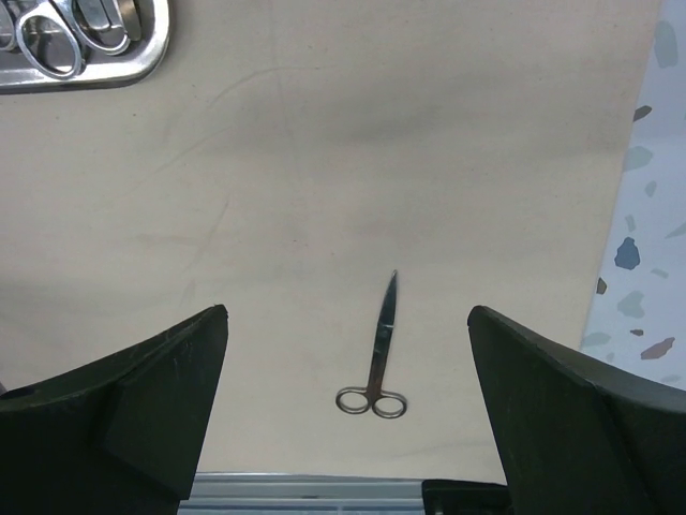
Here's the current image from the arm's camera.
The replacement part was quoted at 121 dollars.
Out of the point at column 145, row 268 and the point at column 414, row 209, which one is the farther away?
The point at column 145, row 268 is more distant.
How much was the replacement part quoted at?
The replacement part was quoted at 121 dollars.
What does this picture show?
It is a view past two dark gripper fingers of a beige surface with metal scissors lying on it, part of a shiny metal container holding metal tools in a corner, and a speckled pale surface along one side.
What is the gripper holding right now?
Nothing
Tell me the distance from the viewpoint to the tray at pixel column 107, row 67.
Its depth is about 18.7 cm.
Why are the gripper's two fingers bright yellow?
The gripper's fingers are actually black, not bright yellow.
